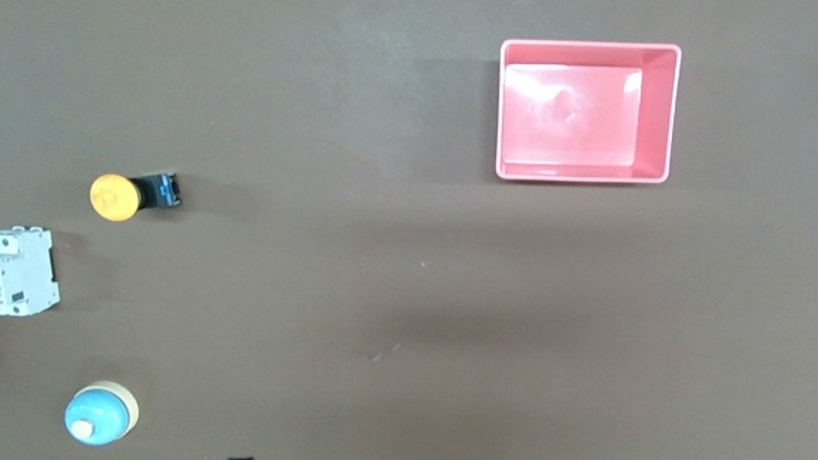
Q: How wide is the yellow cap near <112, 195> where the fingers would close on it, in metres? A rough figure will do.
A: roughly 0.04 metres
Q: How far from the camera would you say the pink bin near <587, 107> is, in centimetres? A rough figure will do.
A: roughly 51 centimetres
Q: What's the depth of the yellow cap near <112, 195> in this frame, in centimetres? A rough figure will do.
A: roughly 45 centimetres
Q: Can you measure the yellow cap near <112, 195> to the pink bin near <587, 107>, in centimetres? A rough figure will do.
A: roughly 42 centimetres
